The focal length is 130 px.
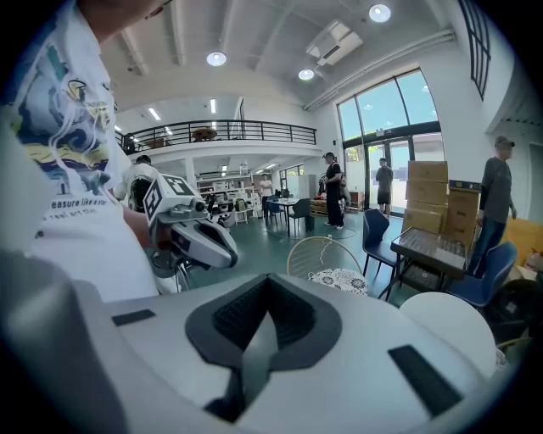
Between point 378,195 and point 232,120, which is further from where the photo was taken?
point 232,120

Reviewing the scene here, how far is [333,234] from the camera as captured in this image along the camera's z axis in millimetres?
2610

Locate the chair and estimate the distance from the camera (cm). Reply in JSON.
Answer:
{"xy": [337, 276], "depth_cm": 79.8}

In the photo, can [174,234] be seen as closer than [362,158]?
Yes

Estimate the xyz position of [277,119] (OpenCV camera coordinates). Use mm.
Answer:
(305, -3919, 4558)

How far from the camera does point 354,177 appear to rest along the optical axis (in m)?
4.299

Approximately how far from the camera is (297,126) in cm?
481.9

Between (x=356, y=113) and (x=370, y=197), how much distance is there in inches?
124.17

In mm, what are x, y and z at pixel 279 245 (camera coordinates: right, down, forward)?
(192, 582, 2438)

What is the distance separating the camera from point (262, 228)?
3522mm

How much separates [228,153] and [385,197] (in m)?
4.788

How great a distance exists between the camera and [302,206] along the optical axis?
2.652 meters

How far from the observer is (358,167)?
4032mm

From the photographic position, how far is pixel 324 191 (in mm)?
4966

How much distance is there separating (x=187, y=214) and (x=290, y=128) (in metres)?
5.899

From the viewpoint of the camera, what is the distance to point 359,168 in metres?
4.009

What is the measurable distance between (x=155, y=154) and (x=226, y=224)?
142.64 inches

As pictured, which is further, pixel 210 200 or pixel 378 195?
pixel 210 200
